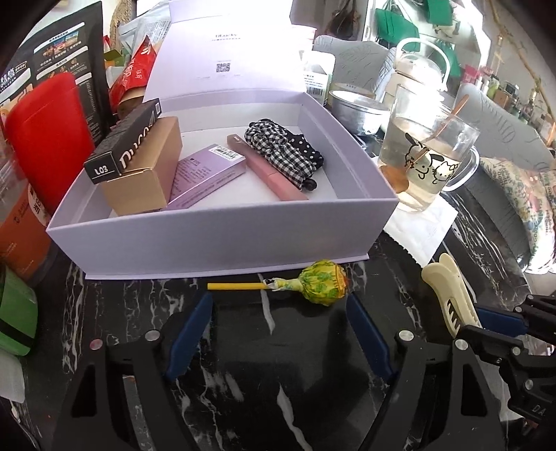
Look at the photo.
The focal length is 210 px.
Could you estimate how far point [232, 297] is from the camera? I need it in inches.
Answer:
4.9 in.
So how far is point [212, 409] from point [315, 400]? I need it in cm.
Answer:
5.5 cm.
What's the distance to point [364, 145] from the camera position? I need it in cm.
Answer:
26.7 cm.
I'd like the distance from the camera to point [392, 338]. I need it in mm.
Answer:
69 mm.
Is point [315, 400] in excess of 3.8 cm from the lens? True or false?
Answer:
True.
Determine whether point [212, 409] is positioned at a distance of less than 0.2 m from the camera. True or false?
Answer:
True.
